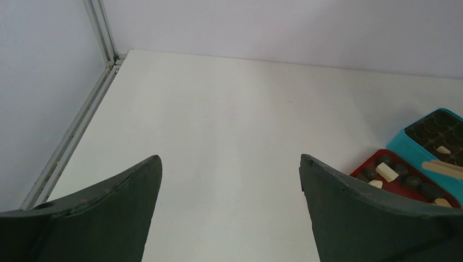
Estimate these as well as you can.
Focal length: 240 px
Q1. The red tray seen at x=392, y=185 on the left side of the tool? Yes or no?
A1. no

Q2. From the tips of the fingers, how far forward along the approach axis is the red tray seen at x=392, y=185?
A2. 12.5 centimeters

